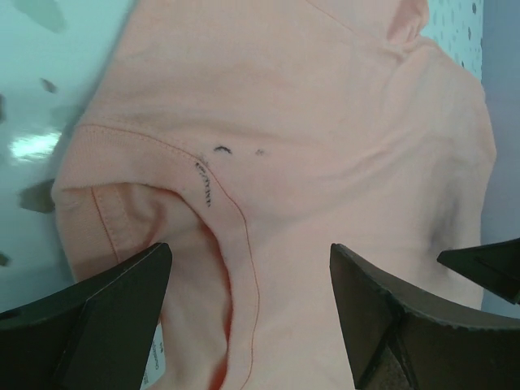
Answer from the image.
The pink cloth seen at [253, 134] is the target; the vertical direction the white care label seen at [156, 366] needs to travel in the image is up.
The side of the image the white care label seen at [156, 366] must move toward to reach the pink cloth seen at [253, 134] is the right.
